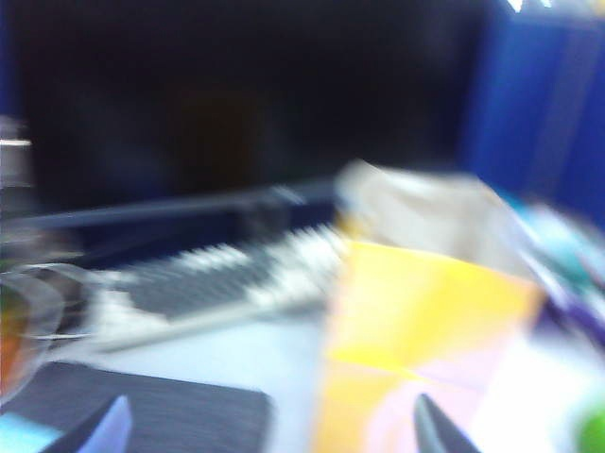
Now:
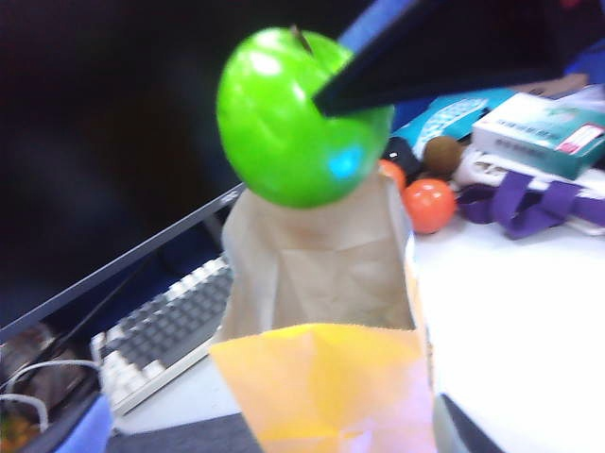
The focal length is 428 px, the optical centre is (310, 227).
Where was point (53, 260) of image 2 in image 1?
[135, 178]
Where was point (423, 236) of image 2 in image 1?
hidden
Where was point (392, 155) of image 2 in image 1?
hidden
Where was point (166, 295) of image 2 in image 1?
[190, 264]
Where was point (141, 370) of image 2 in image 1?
[145, 317]
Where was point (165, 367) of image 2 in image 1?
[170, 324]
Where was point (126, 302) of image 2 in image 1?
[147, 256]
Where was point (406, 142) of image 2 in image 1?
hidden
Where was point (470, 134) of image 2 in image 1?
hidden
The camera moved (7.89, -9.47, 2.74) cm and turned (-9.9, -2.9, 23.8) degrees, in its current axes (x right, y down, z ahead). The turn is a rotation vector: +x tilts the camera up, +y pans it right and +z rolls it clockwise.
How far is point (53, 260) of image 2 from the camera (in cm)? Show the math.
In image 1: (135, 178)
Lens distortion: small
Without the rotation = (135, 178) rotated by (9.9, 2.9, -23.8) degrees = (136, 177)
Shift in x = 136 - 53 = 83 px
Pixels from centre = 136 - 310 = -174 px
Depth = (focal length * move right - pixels from centre * move ahead) / shift = (428 * 7.89 - (-174) * 2.74) / 83 = (3376.92 - (-476.76)) / 83 = 3853.68 / 83 = 46.4 cm
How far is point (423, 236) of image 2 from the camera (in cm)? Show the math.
In image 1: hidden, so can't triangulate
Estimated depth ≈ 62.5 cm
